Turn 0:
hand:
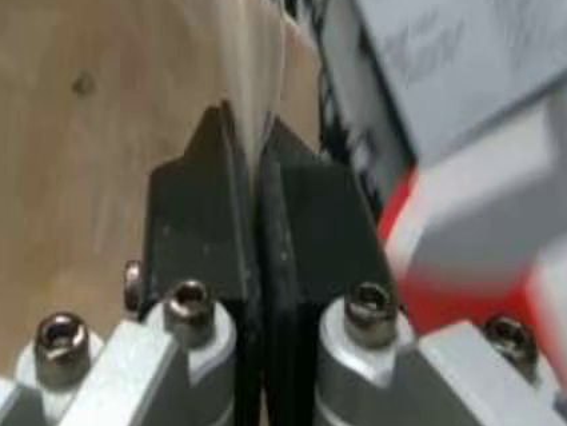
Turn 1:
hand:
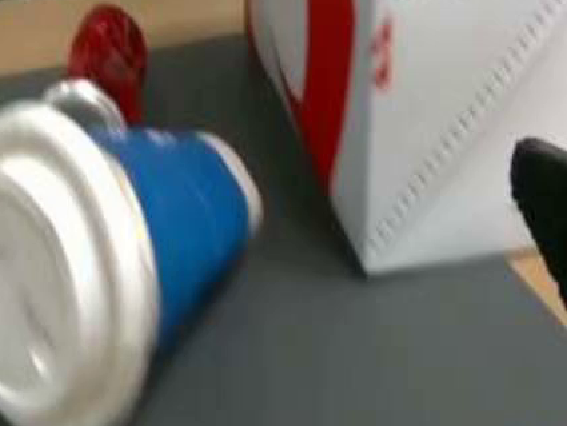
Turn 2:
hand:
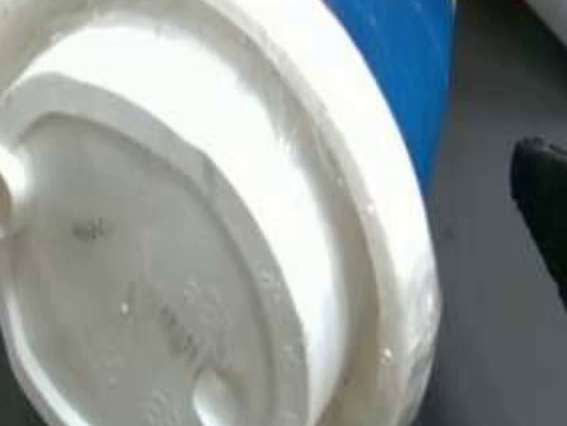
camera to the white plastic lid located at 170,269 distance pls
0.3 feet

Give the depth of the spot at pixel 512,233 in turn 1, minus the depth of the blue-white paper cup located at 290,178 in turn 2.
0.5 feet

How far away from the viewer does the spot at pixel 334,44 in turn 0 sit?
8.3 feet

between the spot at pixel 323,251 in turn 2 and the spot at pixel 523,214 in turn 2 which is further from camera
the spot at pixel 523,214 in turn 2

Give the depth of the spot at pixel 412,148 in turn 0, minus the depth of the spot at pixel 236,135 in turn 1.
7.1 feet

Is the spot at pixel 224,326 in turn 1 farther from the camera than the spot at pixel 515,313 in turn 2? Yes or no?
yes

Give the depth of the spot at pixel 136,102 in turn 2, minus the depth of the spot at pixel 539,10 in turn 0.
-7.6 feet

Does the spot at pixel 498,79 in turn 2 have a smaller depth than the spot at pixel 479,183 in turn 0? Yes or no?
yes

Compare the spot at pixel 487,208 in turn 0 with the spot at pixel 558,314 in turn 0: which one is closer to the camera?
the spot at pixel 558,314 in turn 0

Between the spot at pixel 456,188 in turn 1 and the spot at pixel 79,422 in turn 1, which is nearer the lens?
the spot at pixel 79,422 in turn 1

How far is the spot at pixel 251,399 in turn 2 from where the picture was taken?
0.4 feet

